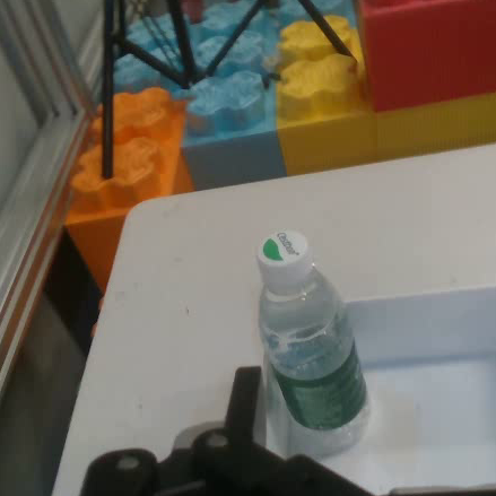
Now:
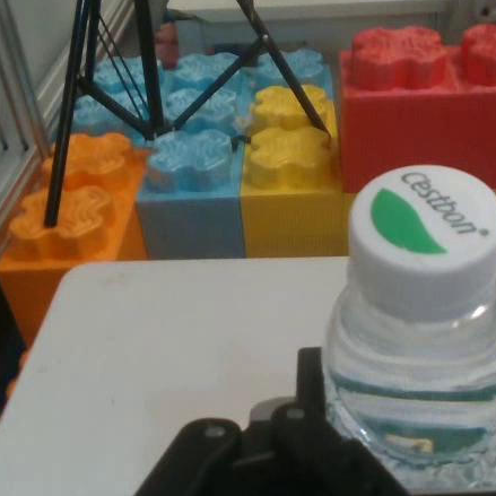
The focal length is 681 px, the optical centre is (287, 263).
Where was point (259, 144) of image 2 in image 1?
[289, 77]
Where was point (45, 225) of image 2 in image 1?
[103, 178]
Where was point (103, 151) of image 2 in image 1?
[145, 105]
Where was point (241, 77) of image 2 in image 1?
[265, 18]
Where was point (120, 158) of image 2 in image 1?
[161, 110]
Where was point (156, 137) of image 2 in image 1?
[192, 85]
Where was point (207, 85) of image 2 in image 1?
[233, 30]
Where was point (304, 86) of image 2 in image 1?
[326, 17]
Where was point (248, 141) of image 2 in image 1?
[278, 78]
